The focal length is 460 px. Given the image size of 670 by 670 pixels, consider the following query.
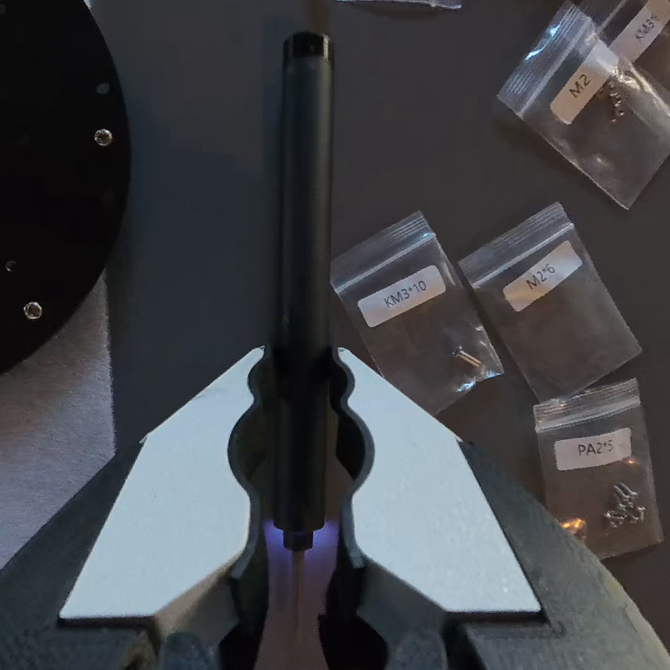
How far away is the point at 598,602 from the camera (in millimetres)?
63

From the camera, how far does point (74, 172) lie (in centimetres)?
14.2

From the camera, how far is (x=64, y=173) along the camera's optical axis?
0.14 metres

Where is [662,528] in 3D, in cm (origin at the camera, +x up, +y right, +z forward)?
(-7.1, 11.6, 16.3)

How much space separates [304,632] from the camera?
0.469 ft

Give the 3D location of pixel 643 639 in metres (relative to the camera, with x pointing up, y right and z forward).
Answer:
(-0.041, 0.040, 0.058)

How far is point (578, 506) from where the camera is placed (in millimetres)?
160

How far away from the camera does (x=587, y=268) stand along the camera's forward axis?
0.17 m

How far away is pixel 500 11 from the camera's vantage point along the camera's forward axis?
0.591 ft

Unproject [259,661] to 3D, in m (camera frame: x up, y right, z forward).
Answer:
(-0.110, -0.026, 0.140)

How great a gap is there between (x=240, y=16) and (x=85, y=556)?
0.562ft

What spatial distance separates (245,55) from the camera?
16.6 cm

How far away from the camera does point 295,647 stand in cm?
14.2
